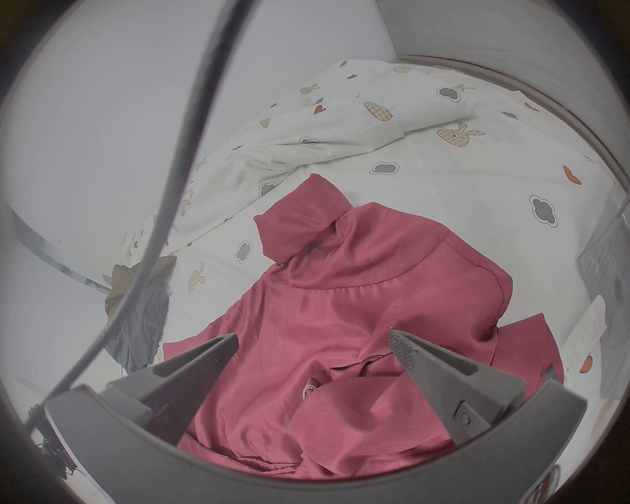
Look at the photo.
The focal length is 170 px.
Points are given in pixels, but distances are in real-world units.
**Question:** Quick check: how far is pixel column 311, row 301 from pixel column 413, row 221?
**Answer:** Around 141 mm.

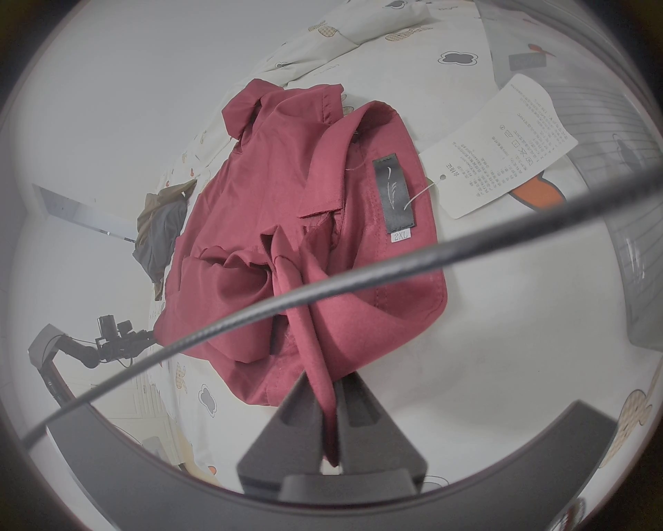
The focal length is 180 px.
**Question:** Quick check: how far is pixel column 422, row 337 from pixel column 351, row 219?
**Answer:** Around 78 mm.

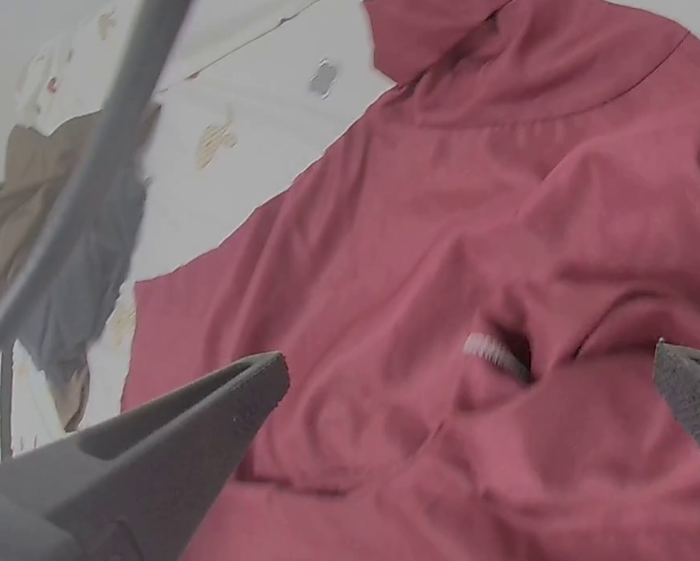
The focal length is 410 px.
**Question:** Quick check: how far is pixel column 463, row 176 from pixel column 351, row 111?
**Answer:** Around 142 mm.

